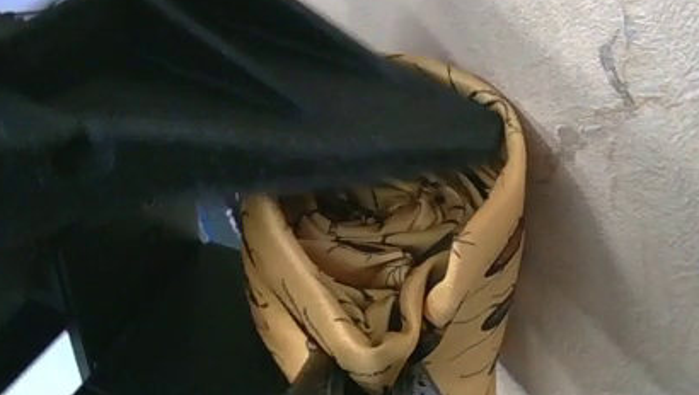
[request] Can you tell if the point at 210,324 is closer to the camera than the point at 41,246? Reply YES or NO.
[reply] NO.
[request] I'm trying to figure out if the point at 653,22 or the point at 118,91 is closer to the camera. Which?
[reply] The point at 653,22.
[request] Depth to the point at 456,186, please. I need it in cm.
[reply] 14.5 centimetres.
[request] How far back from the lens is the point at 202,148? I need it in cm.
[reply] 12.5 centimetres.
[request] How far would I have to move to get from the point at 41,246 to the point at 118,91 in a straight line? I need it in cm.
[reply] 4.1 centimetres.
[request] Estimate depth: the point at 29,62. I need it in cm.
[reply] 12.8 centimetres.
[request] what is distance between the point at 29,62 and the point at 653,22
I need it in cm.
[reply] 10.3 centimetres.
